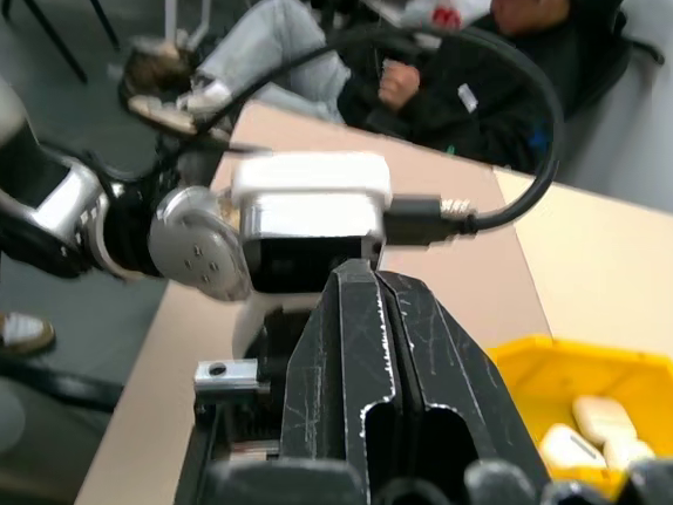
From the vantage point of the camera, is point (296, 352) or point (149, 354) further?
point (149, 354)

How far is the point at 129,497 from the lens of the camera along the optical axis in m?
0.285

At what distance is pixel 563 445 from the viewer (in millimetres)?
360

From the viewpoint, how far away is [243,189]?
0.147 meters

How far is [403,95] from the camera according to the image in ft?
3.310

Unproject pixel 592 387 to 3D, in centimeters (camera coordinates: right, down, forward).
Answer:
(22.6, 11.9, 40.3)

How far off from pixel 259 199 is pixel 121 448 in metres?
0.244

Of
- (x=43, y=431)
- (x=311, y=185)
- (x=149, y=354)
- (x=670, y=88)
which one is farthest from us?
(x=670, y=88)

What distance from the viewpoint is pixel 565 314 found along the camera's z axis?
1.680 ft

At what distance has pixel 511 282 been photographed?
52.9cm

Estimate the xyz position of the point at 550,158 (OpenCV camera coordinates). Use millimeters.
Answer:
(75, -33, 161)

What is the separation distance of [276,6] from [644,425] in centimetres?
118.3

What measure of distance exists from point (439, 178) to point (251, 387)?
1.847ft

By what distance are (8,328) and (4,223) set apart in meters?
0.955

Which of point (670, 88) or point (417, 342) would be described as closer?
point (417, 342)

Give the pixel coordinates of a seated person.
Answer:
(488,68)

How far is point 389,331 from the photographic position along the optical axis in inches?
2.64

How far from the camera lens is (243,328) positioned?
18.1cm
